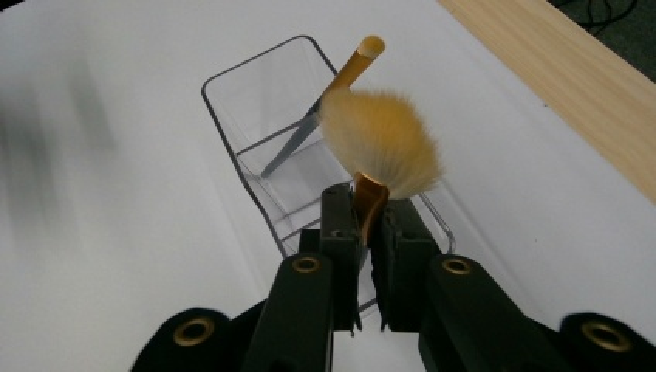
- Does pixel (435, 326) or pixel (505, 158) sit farther from the camera? Tell me briefly.
- Pixel (505, 158), I'd say.
- From the camera, how far is pixel (181, 234) in inches? Tell me briefly.
- Looks like 9.6 in.
- So how far away from us is pixel (536, 233) in this picture in inches? Tell me briefly.
- Roughly 8.5 in.
